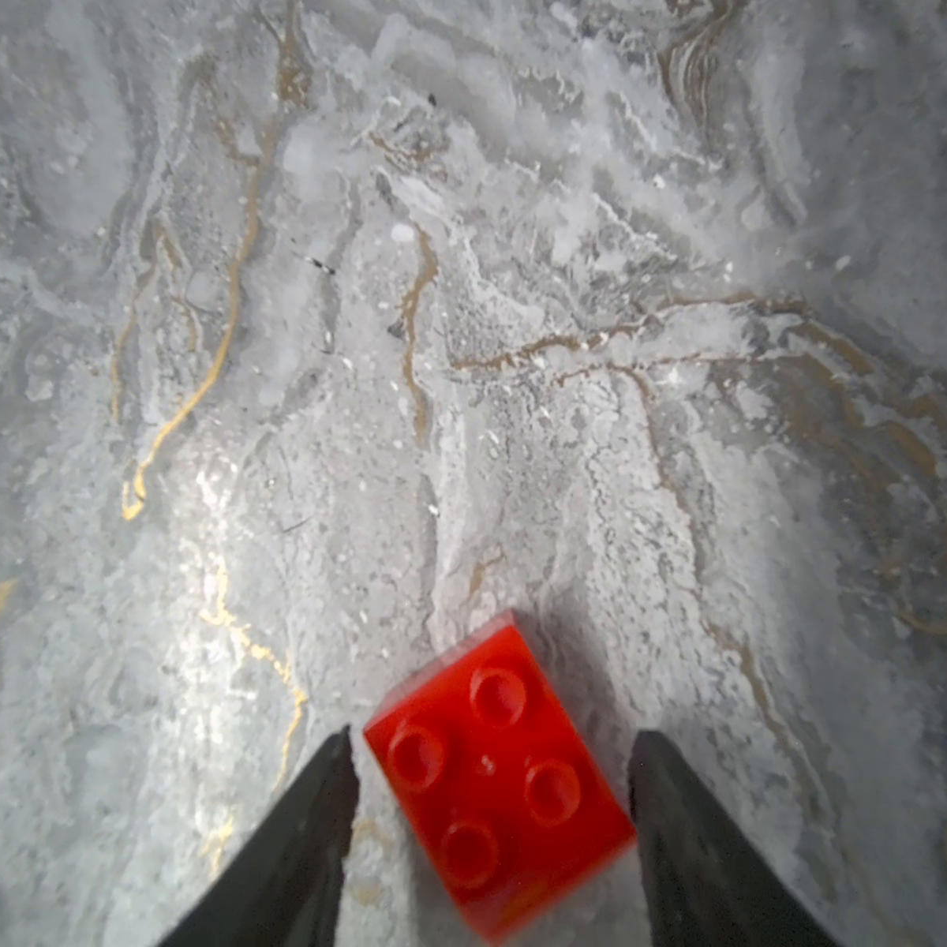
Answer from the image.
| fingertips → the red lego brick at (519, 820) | 1.1 cm |
